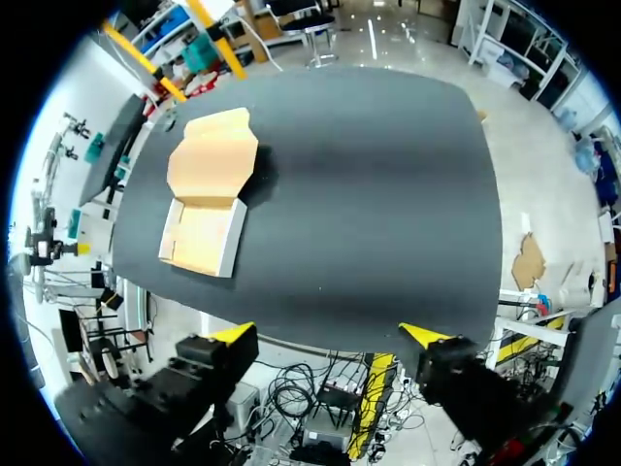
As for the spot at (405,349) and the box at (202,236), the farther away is the box at (202,236).
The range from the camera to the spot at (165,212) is 420 millimeters.
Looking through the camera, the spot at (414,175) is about 338 millimeters away.
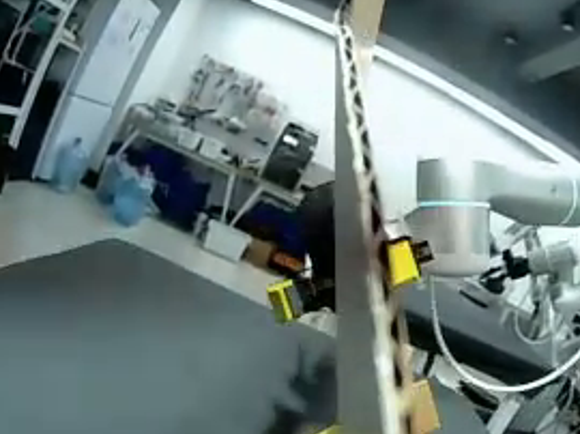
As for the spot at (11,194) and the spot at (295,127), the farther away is the spot at (295,127).
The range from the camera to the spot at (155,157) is 4468 millimeters.
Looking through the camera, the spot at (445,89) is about 4687 millimeters away.
